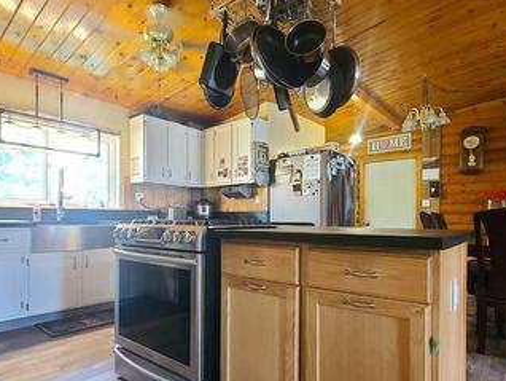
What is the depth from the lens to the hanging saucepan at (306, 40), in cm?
135.5
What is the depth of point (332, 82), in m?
1.607
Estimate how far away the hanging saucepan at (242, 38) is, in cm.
157.3
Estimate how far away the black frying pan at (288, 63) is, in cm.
142.9
